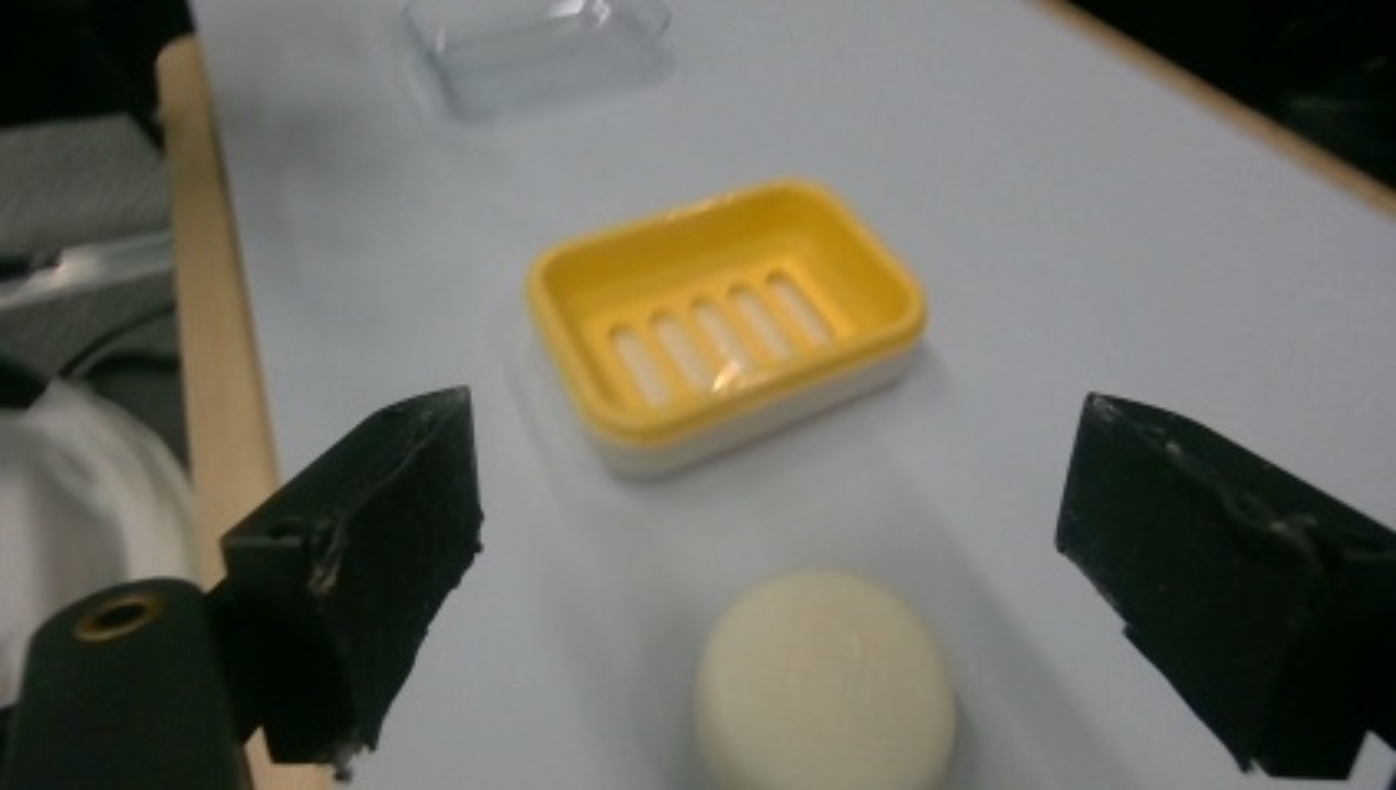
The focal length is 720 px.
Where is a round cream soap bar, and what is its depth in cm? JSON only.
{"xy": [821, 696], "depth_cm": 17.2}
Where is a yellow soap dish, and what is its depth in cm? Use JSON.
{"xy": [729, 314], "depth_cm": 28.4}
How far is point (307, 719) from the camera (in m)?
0.06
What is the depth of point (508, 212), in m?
0.33
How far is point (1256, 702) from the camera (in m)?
0.06
